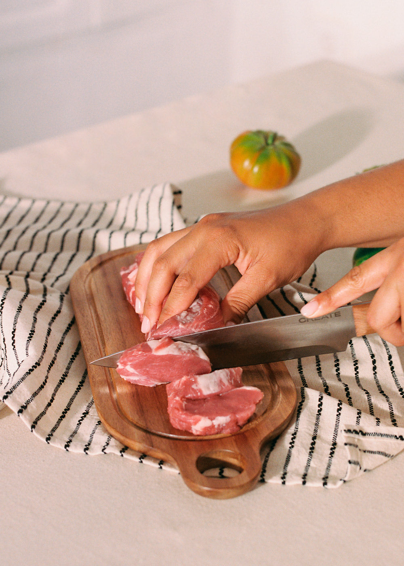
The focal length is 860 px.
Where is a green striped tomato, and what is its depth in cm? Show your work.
Pixel: (264, 159)
Endpoints: (230, 148), (298, 171)
Apparent size = √((298 - 230)² + (171 - 148)²) = 72 px
Real size ≈ 7.3 cm
Distance = focal length × real size / apparent size = 860 × 7.3 / 72 = 87.2 cm
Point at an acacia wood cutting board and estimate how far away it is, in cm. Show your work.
Pixel: (150, 403)
Endpoints: (70, 292), (257, 479)
Apparent size = √((257 - 70)² + (479 - 292)²) = 264 px
Real size ≈ 18.3 cm
Distance = focal length × real size / apparent size = 860 × 18.3 / 264 = 59.6 cm
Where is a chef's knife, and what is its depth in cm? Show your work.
Pixel: (274, 339)
Endpoints: (95, 364), (367, 325)
Apparent size = √((367 - 95)² + (364 - 325)²) = 275 px
Real size ≈ 19.5 cm
Distance = focal length × real size / apparent size = 860 × 19.5 / 275 = 61.0 cm
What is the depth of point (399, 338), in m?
0.597
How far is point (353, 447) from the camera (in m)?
0.572
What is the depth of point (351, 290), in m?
0.581
